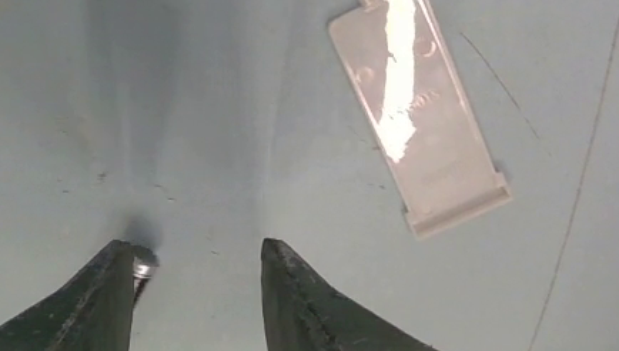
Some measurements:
> Distance of the point at [588, 37] from camera < 30 cm?
yes
> Please tell me the depth of the point at [481, 221] as seen from the camera. I need it in centimeters.
17.4 cm
> How much distance separates the camera from the point at [23, 258] (centimeters)?
16.1 cm
> So how far is the point at [588, 37] from the point at [481, 221] (centimeters)?
5.2 cm
> Taking 8 cm as the threshold, is the point at [76, 93] beyond it from the camera?
yes
> how far the point at [117, 157] from the point at [76, 93]
I need it in centimeters.
2.0 cm
